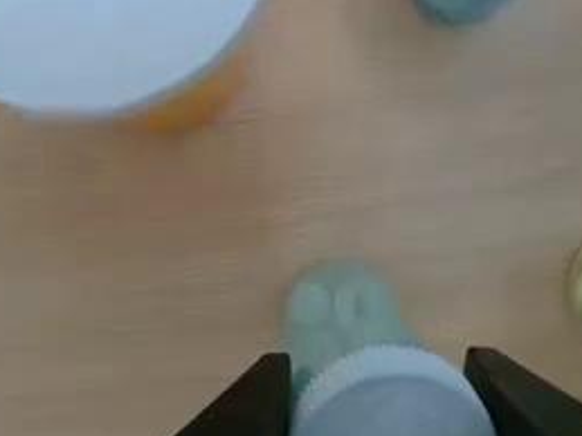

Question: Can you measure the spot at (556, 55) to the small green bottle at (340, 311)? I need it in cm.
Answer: About 6.8 cm, straight-line.

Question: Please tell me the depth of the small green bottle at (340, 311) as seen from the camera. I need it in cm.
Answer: I'd estimate 14.1 cm.

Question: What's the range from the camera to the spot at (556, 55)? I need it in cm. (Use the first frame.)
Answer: Maybe 14.8 cm.

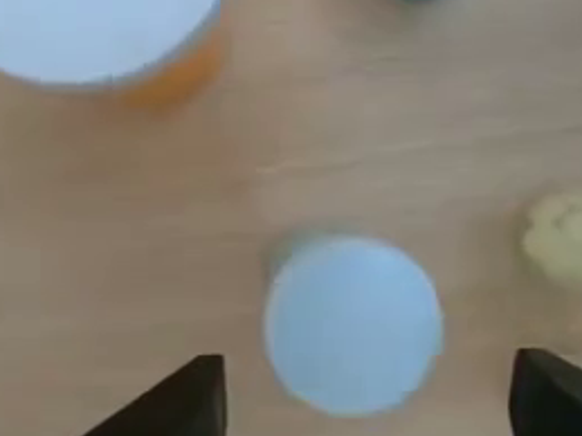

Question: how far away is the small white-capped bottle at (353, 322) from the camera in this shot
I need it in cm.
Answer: Roughly 10.7 cm.

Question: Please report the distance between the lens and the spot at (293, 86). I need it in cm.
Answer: It's 16.6 cm away.

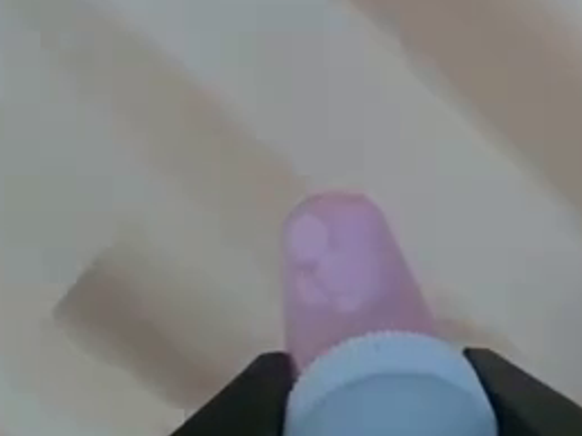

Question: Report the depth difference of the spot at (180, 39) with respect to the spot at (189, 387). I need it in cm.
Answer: Looks like -3.4 cm.

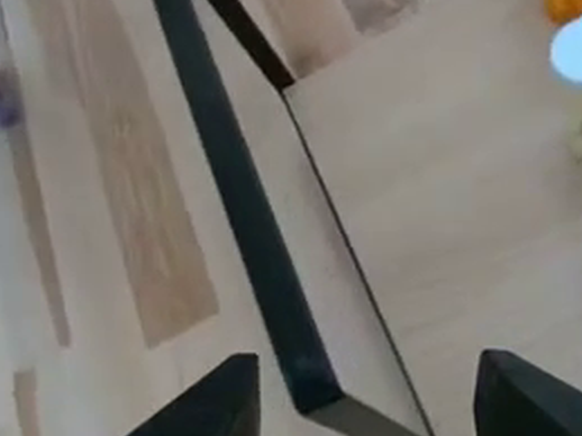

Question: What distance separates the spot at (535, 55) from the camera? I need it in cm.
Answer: 31.9 cm, roughly.

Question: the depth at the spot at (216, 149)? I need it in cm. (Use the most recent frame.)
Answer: Around 18.8 cm.

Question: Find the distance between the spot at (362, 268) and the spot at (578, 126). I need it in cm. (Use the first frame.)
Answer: Somewhere around 5.3 cm.

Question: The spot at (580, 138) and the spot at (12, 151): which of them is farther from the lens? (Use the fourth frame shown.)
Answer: The spot at (12, 151) is deeper.

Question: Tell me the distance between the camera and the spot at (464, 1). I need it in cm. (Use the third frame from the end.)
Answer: The camera is 16.6 cm from the spot at (464, 1).

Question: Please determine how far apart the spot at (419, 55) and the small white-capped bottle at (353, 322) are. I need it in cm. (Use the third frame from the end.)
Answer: Straight line: 8.2 cm.

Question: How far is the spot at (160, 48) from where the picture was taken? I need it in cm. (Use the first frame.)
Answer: Estimated at 7.8 cm.

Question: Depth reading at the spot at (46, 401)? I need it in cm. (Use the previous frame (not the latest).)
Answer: The camera is 24.1 cm from the spot at (46, 401).

